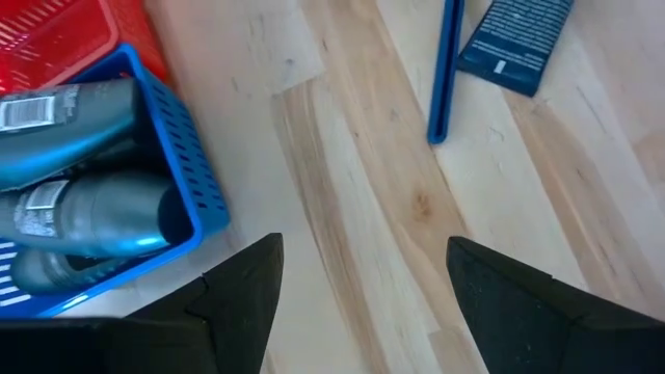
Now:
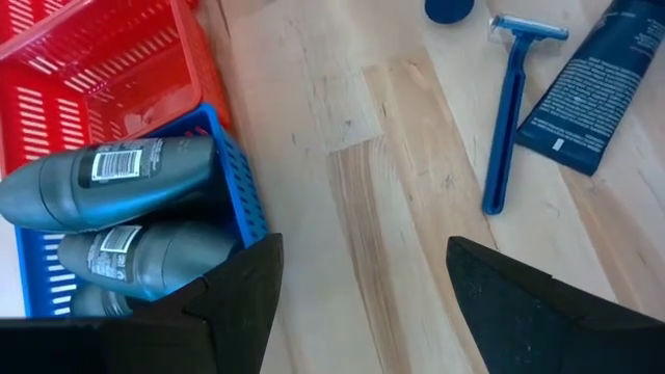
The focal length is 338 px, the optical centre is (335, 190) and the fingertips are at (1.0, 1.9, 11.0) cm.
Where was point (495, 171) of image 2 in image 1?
[437, 100]
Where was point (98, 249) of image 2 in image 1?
[24, 209]
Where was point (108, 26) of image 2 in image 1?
out of view
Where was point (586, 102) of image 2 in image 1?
[525, 18]
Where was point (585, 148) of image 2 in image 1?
[526, 67]
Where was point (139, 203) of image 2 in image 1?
[61, 154]
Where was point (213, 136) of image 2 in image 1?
[136, 78]
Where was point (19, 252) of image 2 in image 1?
out of view
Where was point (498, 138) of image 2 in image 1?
[440, 66]
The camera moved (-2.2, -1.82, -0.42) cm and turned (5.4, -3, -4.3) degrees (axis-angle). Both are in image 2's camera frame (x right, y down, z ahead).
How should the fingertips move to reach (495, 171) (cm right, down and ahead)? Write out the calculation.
In image 1: (437, 100)
Lens distortion: small
Without the rotation = (437, 100) rotated by (-5.4, 3, 4.3) degrees = (460, 141)
Parallax in x = 460 − 495 = -35 px
Pixels from centre = 460 − 335 = 125 px
Depth = (focal length × move right − pixels from centre × move ahead) ÷ parallax = (338 × (-2.2) − 125 × (-0.42)) ÷ (-35) = (-743.6 − (-52.5)) ÷ (-35) = -691.1 ÷ (-35) = 19.7 cm
Right of the camera = (x − centre x) × depth ÷ focal length = (495 − 335) × 19.7 ÷ 338 = 9.3 cm
Down from the camera = (y − centre y) × depth ÷ focal length = (171 − 190) × 19.7 ÷ 338 = -1.1 cm
Offset = (right, down, depth) − fingertips = (9.3, -1.1, 19.7) − (1.0, 1.9, 11.0) = (8.3, -3.0, 8.7) cm
Would the fingertips close on that exact spot? no
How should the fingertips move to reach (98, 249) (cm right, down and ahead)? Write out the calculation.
In image 1: (24, 209)
Lens distortion: small
Without the rotation = (24, 209) rotated by (-5.4, 3, 4.3) degrees = (52, 218)
Parallax in x = 52 − 98 = -46 px
Pixels from centre = 52 − 335 = -283 px
Depth = (focal length × move right − pixels from centre × move ahead) ÷ parallax = (338 × (-2.2) − (-283) × (-0.42)) ÷ (-46) = (-743.6 − 118.86) ÷ (-46) = -862.46 ÷ (-46) = 18.7 cm
Right of the camera ≈ -13.3 cm
Down from the camera ≈ 3.4 cm
Offset = (right, down, depth) − fingertips = (-13.3, 3.4, 18.7) − (1.0, 1.9, 11.0) = (-14.3, 1.5, 7.7) cm
Would the fingertips close on that exact spot? no
